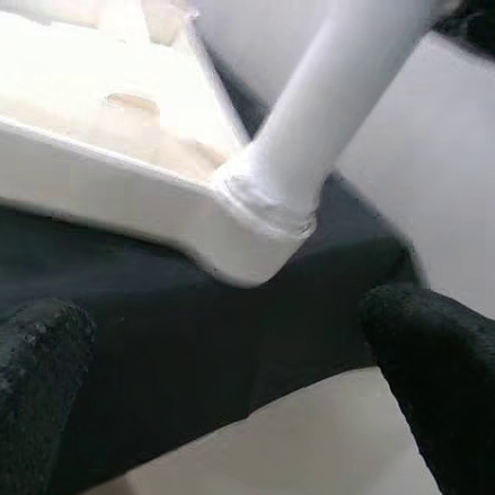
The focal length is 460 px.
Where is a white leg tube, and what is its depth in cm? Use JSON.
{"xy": [360, 50], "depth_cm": 18.4}
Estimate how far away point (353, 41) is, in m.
0.185
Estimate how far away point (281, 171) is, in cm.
21.4
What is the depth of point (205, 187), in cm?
21.2
